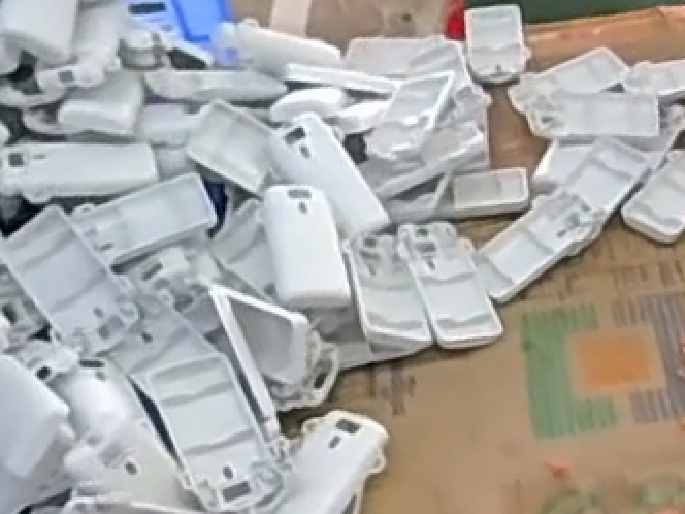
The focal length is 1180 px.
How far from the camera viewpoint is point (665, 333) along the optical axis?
0.714 metres

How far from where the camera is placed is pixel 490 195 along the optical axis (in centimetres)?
84.1

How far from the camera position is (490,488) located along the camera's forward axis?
0.666m

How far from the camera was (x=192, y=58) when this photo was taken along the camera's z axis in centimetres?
87.8

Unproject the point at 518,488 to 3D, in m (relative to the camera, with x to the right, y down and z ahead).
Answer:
(0.100, 0.131, 0.662)

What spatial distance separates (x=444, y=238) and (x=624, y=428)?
184 millimetres

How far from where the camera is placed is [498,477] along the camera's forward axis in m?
0.670

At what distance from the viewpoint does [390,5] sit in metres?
1.368

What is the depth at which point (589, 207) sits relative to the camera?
30.53 inches

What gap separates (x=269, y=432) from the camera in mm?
692

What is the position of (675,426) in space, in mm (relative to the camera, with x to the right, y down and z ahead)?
(193, 99, 666)

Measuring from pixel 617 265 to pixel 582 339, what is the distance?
67 millimetres

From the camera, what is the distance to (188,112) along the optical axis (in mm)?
827

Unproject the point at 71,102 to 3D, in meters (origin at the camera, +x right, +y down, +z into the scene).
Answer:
(-0.161, -0.095, 0.795)
